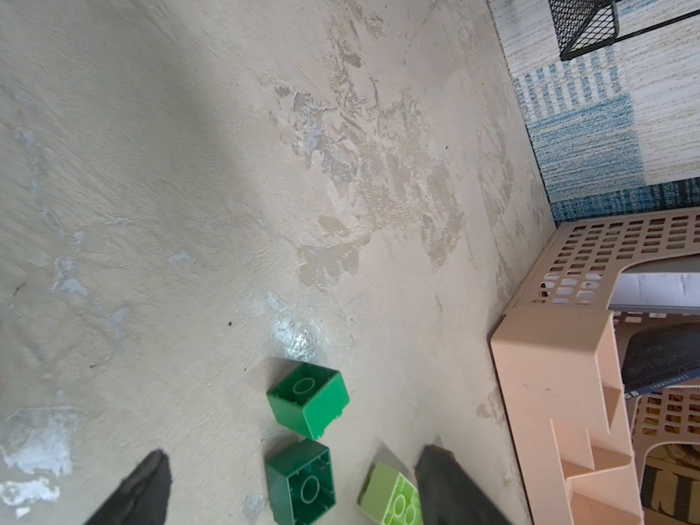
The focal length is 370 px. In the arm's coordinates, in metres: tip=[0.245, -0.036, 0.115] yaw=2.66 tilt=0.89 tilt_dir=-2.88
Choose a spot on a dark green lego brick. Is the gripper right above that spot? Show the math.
Dark green lego brick: pixel (299, 474)
Where the gripper would land: (161, 395)
Error right in the picture ≈ 0.069 m
Error up in the picture ≈ -0.048 m
Picture right, in the arm's axes = (cos(yaw), sin(yaw)) = (cos(2.66), sin(2.66)) = (-0.886, 0.463)
Picture up, in the arm's axes = (-sin(yaw), cos(yaw)) = (-0.463, -0.886)
Move = error right × picture right + error up × picture up = 0.069 × (-0.886, 0.463) + (-0.048) × (-0.463, -0.886) = (-0.039, 0.074) m
New position = tip + move = (0.245, -0.036) + (-0.039, 0.074) = (0.206, 0.038) m
Length of the move = √((-0.039)² + 0.074²) = 0.084 m
Lined up (within 0.02 m)? 0.084 ≥ 0.02, so no
